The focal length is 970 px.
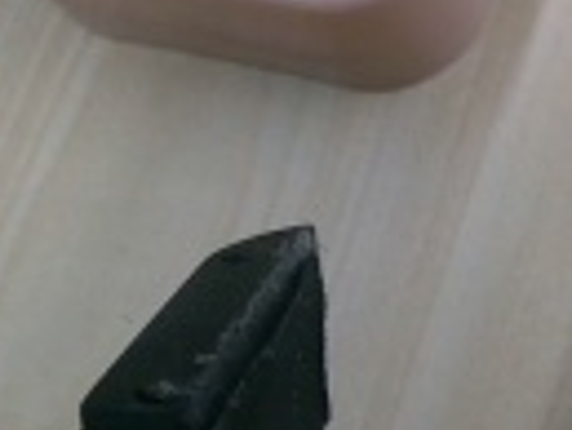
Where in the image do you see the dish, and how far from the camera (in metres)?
[250,6], 0.157 metres

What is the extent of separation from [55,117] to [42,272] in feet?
0.095

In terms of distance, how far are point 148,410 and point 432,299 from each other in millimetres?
99

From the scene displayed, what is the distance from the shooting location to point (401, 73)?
16.9cm

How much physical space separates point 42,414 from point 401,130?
0.080 metres

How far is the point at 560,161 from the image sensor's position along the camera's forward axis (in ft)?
0.532

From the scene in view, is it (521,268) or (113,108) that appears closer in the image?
(521,268)

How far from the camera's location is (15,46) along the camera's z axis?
19.9cm

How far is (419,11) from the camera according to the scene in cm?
15.4

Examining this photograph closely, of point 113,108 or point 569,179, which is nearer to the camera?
point 569,179

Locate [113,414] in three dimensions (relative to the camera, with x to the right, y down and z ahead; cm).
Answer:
(-1.2, 1.4, 7.2)

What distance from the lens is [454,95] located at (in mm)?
171

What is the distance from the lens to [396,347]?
165mm

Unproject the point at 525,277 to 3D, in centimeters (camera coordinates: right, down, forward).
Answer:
(4.1, 1.1, 16.0)

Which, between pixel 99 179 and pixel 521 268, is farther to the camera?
pixel 99 179

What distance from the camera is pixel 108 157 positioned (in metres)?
0.188

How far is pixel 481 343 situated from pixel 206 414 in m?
0.096

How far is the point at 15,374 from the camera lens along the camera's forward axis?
185 millimetres
